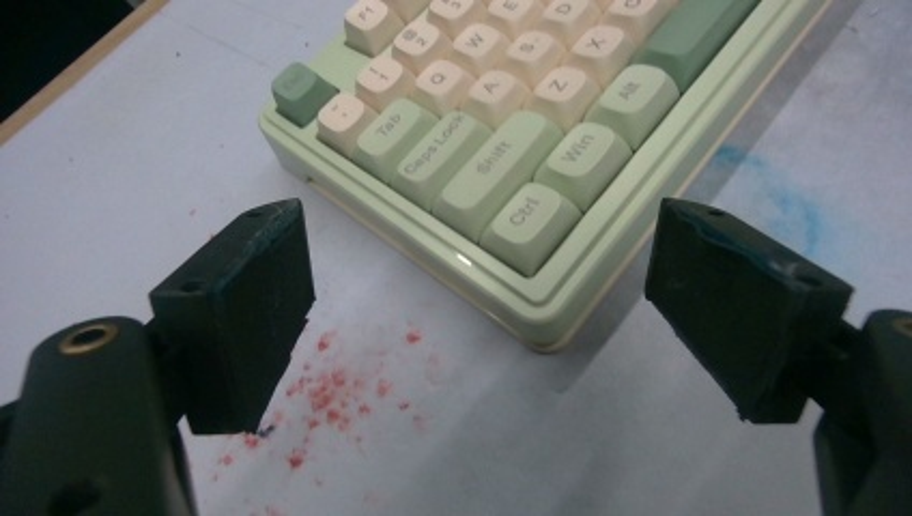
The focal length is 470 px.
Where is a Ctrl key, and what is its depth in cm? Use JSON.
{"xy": [536, 220], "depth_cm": 11.8}
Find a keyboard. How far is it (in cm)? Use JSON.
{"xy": [497, 123], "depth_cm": 14.1}
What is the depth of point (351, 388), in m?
0.144
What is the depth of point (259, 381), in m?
0.080
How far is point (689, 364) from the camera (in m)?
0.118
